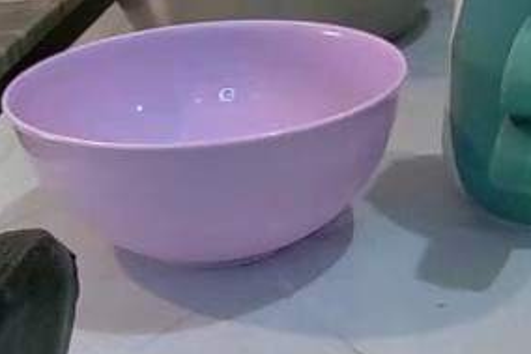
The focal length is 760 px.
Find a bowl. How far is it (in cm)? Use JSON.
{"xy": [227, 171], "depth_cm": 21.8}
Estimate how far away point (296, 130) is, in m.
0.21
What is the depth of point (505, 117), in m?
0.24
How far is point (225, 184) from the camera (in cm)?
22.2
